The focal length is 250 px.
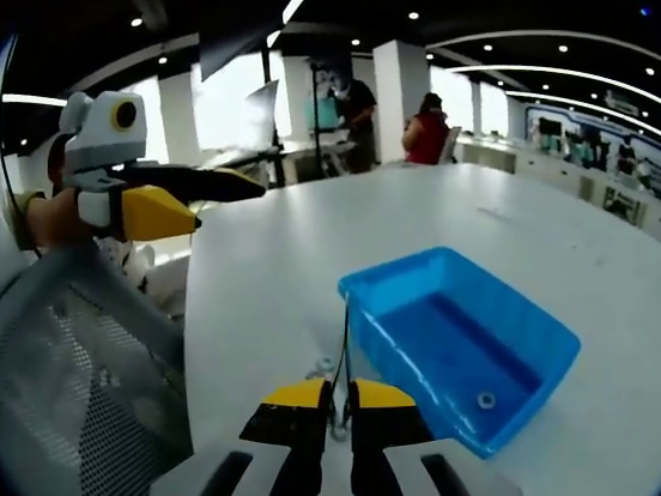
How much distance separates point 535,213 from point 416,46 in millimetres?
4081

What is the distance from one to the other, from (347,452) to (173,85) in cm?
489.1

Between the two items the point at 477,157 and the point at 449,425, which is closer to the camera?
the point at 449,425

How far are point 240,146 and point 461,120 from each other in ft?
15.403

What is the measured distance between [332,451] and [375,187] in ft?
2.050

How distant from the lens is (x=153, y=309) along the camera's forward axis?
0.703 ft

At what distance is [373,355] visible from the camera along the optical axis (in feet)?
0.586

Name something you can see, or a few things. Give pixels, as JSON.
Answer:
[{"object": "tweezers", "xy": [346, 348]}]

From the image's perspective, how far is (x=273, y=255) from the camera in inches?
14.31

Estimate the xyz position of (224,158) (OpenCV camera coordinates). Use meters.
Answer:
(-0.388, -0.327, 0.826)

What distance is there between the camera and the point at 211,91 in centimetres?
325.2

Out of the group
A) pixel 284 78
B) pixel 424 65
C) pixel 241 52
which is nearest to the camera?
pixel 241 52

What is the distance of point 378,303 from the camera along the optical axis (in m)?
0.222

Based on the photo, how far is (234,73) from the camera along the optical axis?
126.75 inches

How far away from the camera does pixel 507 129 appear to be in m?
4.148

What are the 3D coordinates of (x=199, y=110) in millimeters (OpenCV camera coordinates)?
(-2184, -2285, 3338)

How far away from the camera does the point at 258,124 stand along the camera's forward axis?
0.821m

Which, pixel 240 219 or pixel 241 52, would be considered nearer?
pixel 240 219
